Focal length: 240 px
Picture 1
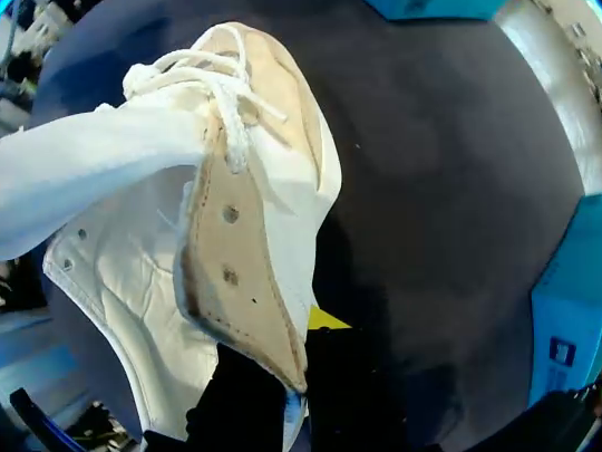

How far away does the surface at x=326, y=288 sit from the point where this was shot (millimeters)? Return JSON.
{"answer_mm": 195}
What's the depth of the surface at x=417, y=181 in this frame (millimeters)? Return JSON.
{"answer_mm": 196}
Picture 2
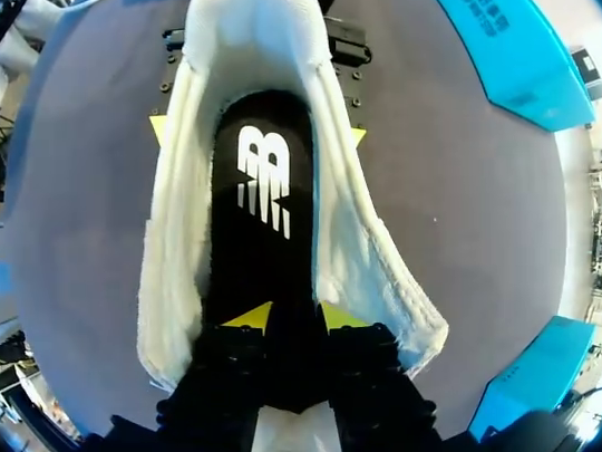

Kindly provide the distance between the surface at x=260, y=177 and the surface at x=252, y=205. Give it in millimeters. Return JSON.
{"answer_mm": 15}
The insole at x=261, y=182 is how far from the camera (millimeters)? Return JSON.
{"answer_mm": 118}
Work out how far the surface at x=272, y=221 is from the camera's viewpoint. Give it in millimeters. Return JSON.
{"answer_mm": 120}
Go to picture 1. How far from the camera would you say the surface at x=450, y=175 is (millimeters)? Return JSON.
{"answer_mm": 196}
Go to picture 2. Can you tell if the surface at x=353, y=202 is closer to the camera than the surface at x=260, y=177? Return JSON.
{"answer": true}
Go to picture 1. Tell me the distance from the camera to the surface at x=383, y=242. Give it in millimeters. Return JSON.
{"answer_mm": 195}
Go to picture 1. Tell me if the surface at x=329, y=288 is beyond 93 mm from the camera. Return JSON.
{"answer": true}
